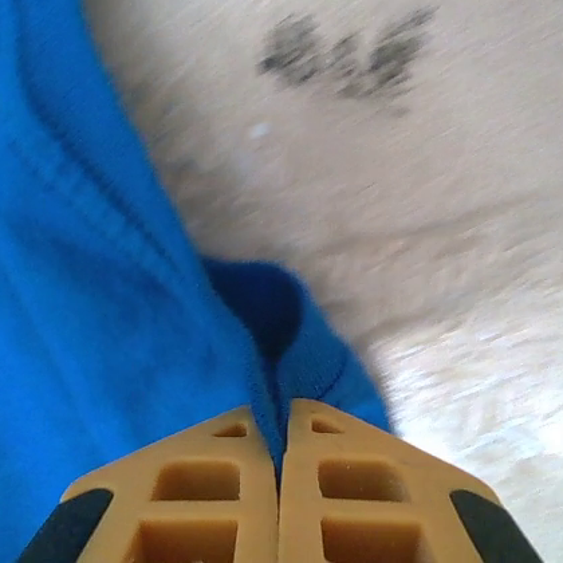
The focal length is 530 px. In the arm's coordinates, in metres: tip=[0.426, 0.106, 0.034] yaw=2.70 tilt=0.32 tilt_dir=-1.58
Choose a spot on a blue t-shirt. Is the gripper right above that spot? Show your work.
Blue t-shirt: pixel (44, 327)
Going straight down, the gripper lands at: (289, 403)
Gap right in the picture: about -0.054 m
Gap up in the picture: about 0.011 m
Picture right, in the arm's axes = (cos(yaw), sin(yaw)) = (cos(2.70), sin(2.70)) = (-0.904, 0.427)
Picture up, in the arm's axes = (-sin(yaw), cos(yaw)) = (-0.427, -0.904)
Move = gap right * picture right + gap up * picture up = -0.054 * (-0.904, 0.427) + 0.011 * (-0.427, -0.904) = (0.044, -0.033) m
Target = tip + move = (0.426, 0.106) + (0.044, -0.033) = (0.470, 0.073) m
Length of the move = sqrt(0.044^2 + (-0.033)^2) = 0.055 m
Lined up (within 0.02 m)? 0.055 >= 0.02, so no
